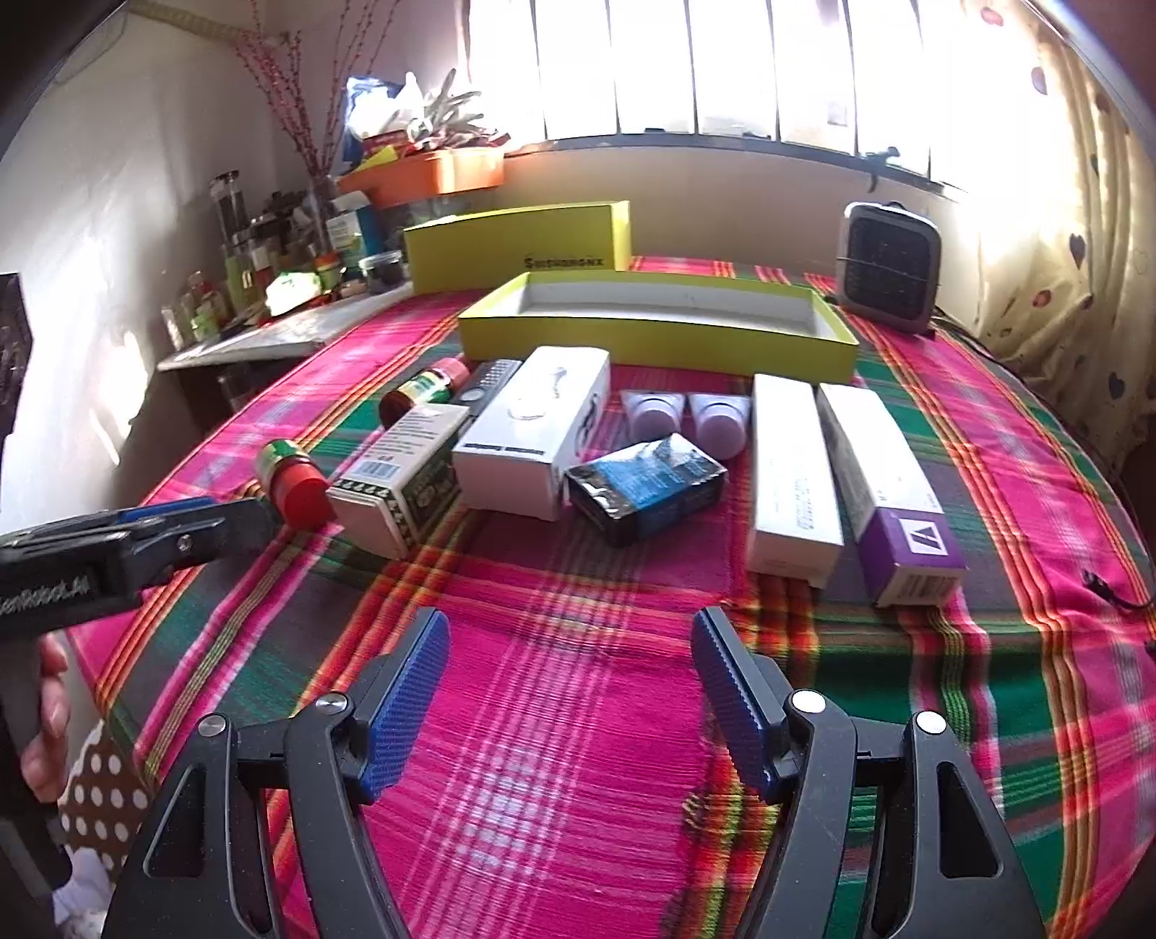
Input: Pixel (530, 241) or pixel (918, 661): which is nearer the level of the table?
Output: pixel (918, 661)
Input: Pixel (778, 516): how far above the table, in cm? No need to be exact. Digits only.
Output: 2
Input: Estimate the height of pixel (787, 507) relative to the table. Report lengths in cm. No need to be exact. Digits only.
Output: 2
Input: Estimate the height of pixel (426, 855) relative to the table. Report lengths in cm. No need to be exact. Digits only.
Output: 0
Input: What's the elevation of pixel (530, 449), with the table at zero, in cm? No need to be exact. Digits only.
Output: 3
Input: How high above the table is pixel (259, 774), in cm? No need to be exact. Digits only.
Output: 5
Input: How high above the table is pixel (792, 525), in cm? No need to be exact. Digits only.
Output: 2
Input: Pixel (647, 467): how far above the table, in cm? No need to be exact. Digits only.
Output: 2
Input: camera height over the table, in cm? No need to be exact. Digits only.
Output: 12
